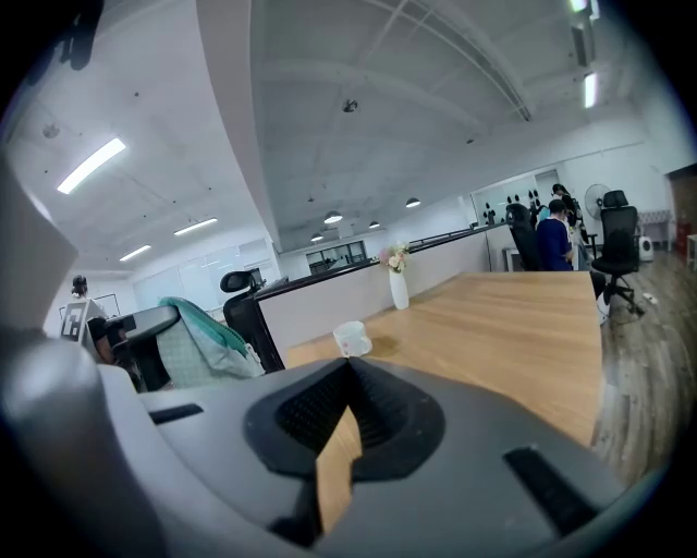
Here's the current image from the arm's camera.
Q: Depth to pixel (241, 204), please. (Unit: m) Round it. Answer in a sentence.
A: It's about 4.0 m away.
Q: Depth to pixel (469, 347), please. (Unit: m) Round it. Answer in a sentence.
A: It's about 0.4 m away.
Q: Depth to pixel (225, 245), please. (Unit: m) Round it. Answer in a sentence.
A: It's about 4.0 m away.
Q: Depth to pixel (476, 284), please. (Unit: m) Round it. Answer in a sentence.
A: It's about 0.7 m away.
